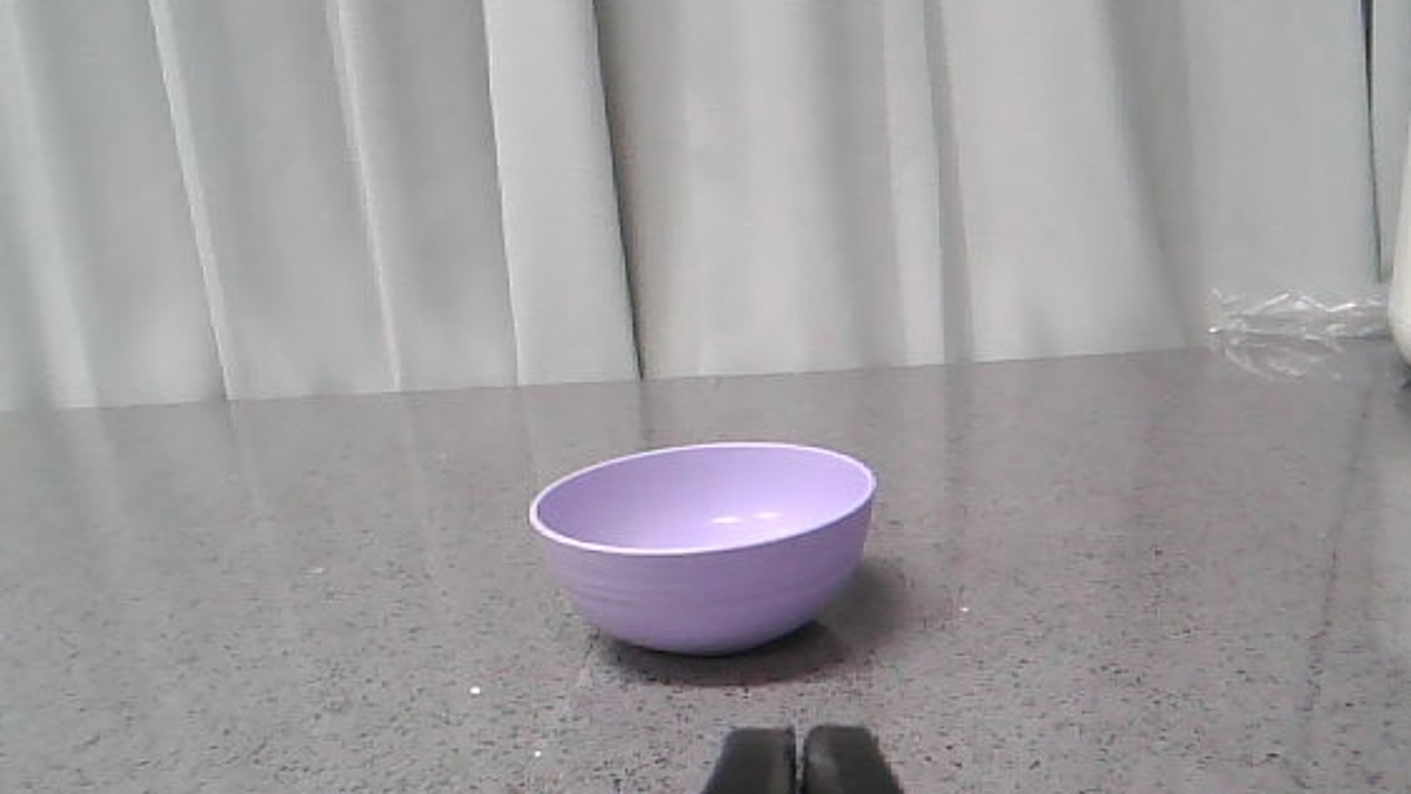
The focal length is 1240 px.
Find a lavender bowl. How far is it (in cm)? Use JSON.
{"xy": [671, 516], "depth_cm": 53.0}
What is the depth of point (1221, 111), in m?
0.906
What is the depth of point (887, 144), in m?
0.910
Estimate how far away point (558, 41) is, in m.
0.873
